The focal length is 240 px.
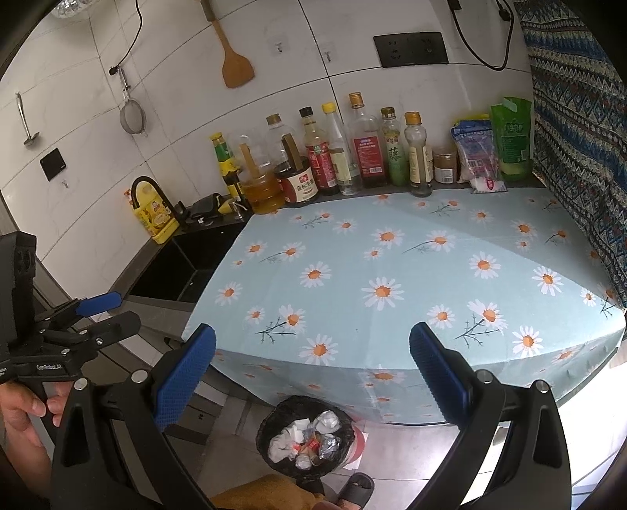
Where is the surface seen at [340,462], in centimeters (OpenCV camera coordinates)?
(7.1, 48.4, 42.3)

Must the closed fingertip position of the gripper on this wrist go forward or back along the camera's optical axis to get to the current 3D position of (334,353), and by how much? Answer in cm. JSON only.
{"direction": "forward", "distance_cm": 18.6}

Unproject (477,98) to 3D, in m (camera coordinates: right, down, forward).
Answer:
(0.418, -0.407, 0.389)

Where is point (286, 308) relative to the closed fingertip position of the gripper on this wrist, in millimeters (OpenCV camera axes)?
(-42, 46, 273)

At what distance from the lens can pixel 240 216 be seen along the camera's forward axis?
2.382 feet

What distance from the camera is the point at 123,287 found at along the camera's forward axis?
661 millimetres

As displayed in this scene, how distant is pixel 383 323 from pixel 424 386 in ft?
0.407

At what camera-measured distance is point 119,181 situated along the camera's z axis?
67.2 centimetres

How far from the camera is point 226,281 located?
1.677 ft

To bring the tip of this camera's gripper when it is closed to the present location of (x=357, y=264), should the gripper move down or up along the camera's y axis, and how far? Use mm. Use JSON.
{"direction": "up", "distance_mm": 30}

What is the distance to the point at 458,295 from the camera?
12.20 inches

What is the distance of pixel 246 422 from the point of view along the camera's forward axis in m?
1.025

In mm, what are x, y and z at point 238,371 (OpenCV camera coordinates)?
(-166, 256, 495)

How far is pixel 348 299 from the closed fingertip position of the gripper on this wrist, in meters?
0.256

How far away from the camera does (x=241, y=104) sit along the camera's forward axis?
1.859ft

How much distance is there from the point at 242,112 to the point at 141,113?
1.304 ft

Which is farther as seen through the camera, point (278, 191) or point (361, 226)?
point (278, 191)

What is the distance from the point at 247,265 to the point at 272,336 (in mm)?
214

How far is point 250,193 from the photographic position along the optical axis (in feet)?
2.166

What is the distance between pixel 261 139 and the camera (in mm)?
571

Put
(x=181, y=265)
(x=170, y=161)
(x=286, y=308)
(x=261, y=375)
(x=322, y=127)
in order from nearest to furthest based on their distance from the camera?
(x=286, y=308), (x=261, y=375), (x=322, y=127), (x=170, y=161), (x=181, y=265)

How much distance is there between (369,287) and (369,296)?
0.020m

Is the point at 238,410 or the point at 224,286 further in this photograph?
the point at 238,410

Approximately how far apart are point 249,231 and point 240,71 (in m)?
0.461

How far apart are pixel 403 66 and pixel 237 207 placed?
2.022 ft

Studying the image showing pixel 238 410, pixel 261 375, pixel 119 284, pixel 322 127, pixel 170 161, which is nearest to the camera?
pixel 261 375

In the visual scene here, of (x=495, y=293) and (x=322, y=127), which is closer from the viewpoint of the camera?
(x=495, y=293)
